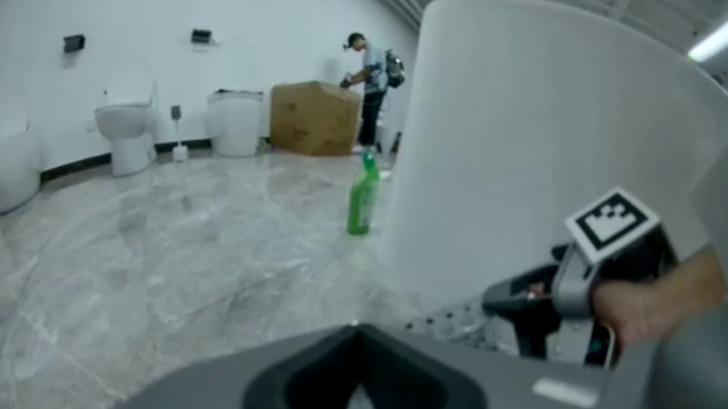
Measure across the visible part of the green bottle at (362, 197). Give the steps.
Physical size ≈ 22.1 cm
Opposite edges: (355, 233), (371, 155)
Size in the image = sqrt((371 - 355)^2 + (233 - 155)^2) = 80 px
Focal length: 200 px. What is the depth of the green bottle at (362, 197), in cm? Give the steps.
Distance = focal length * physical size / size in the image = 200 * 22.1 / 80 = 55.2 cm
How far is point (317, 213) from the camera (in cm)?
66.5
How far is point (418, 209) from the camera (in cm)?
36.7
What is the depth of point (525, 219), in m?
0.249
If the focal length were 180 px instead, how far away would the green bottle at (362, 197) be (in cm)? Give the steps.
Distance = focal length * physical size / size in the image = 180 * 22.1 / 80 = 49.7 cm
